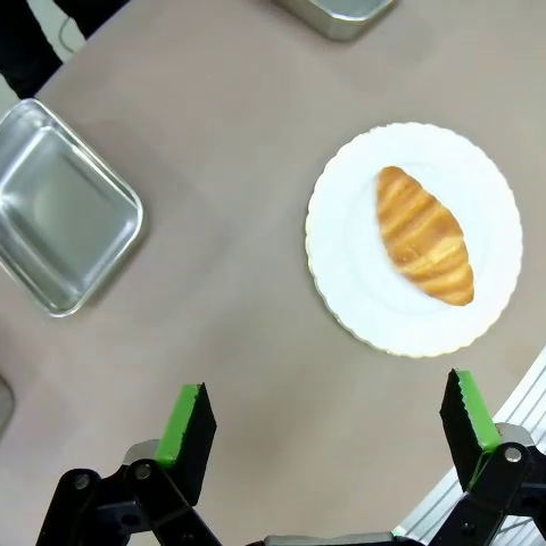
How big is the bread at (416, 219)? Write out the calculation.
Real size ≈ 12.2 cm
Edges: (404, 171), (438, 300)
Apparent size = √((438 - 404)² + (300 - 171)²) = 133 px
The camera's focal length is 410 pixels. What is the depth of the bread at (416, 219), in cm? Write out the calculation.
Depth = focal length × real size / apparent size = 410 × 12.2 / 133 = 37.6 cm
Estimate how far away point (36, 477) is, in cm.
35.1
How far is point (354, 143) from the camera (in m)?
0.366
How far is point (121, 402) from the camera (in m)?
0.361
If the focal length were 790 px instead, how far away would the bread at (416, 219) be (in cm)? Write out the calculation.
Depth = focal length × real size / apparent size = 790 × 12.2 / 133 = 72.5 cm
